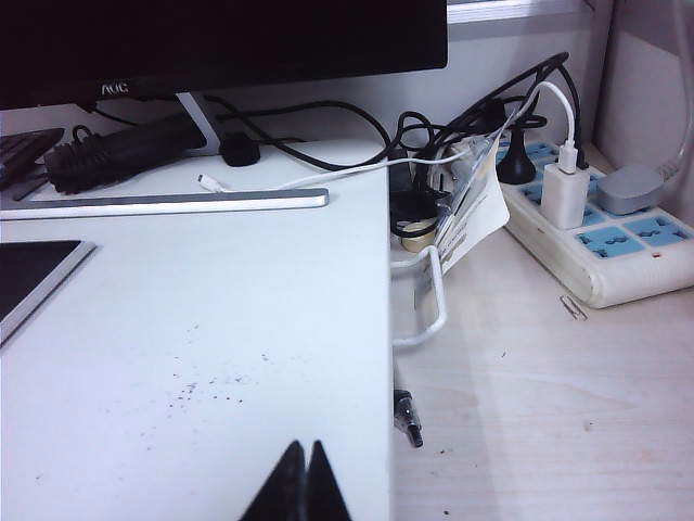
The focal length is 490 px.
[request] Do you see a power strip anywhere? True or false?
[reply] true
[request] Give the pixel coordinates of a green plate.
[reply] not visible
